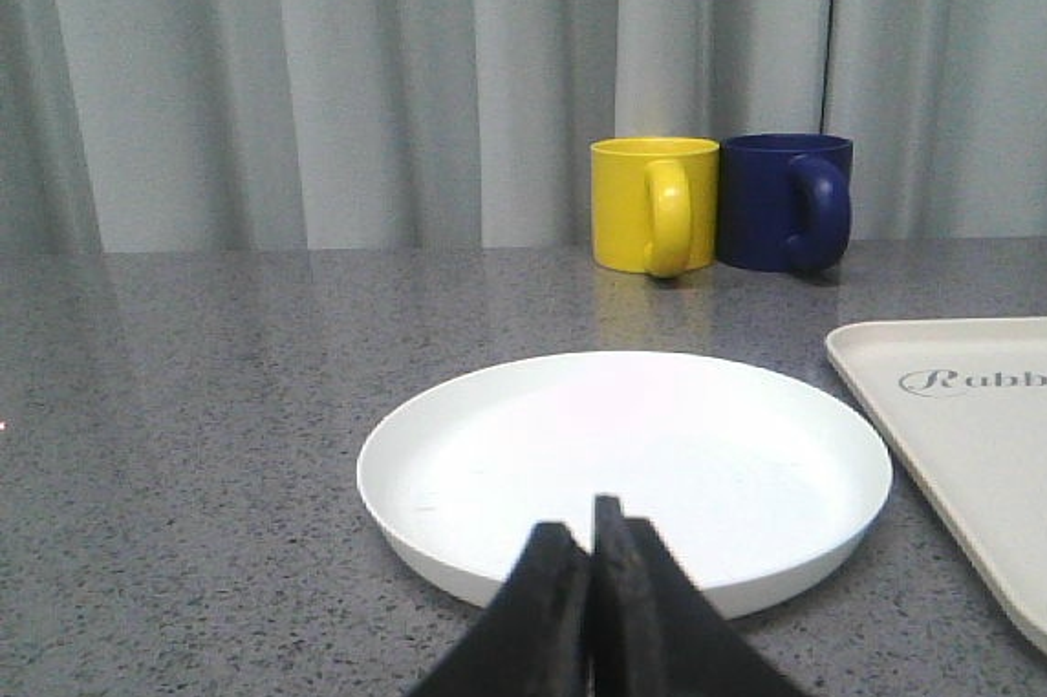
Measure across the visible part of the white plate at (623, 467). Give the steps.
True span: about 17.7 cm
Opposite edges: (355, 470), (887, 493)
Span in pixels = sqrt((887 - 355)^2 + (493 - 470)^2) = 532 px
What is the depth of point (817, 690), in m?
0.232
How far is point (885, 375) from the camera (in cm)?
42.6
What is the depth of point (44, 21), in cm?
65.2
